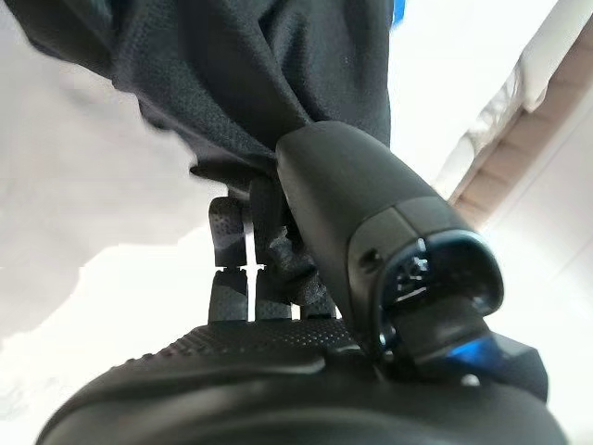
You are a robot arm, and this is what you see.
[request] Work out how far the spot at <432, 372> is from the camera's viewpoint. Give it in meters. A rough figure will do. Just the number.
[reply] 0.05
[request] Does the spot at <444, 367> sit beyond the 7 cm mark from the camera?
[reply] nope
